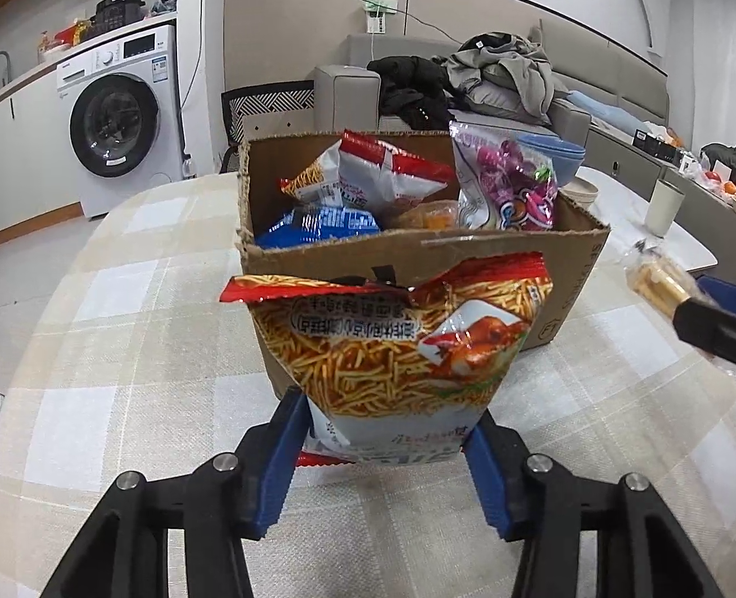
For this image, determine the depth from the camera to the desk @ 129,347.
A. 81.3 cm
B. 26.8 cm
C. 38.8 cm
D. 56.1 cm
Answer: B
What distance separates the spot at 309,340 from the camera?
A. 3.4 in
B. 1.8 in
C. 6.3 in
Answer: A
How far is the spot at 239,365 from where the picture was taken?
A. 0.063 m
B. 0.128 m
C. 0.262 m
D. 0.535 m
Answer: C
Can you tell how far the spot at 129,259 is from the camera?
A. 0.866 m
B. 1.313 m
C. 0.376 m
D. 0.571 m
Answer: C
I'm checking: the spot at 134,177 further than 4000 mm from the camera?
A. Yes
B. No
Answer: B
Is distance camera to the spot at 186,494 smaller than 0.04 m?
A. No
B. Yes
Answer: A
